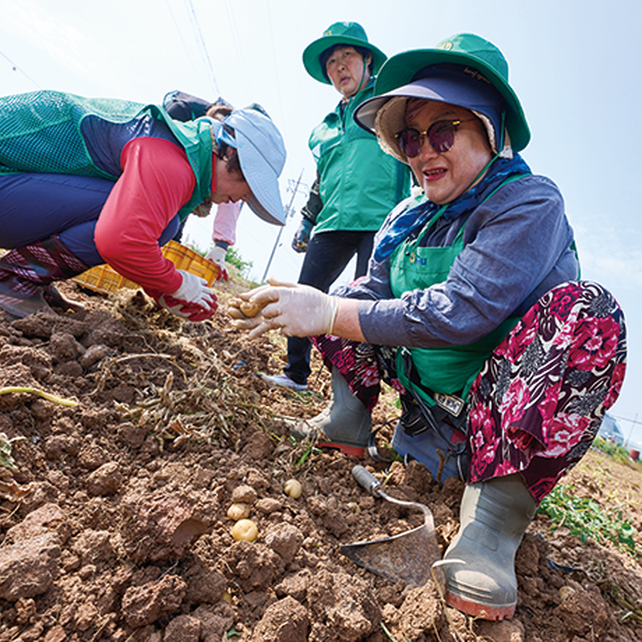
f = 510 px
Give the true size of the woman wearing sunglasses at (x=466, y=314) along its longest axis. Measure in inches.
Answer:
39.9 inches
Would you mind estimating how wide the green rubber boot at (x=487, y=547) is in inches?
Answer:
3.9 inches
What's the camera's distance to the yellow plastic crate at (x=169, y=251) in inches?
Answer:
67.9 inches
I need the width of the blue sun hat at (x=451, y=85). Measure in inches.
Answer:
10.8 inches
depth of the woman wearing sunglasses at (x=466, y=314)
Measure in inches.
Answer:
33.6 inches
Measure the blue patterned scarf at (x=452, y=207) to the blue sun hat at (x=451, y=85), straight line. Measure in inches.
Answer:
8.4 inches
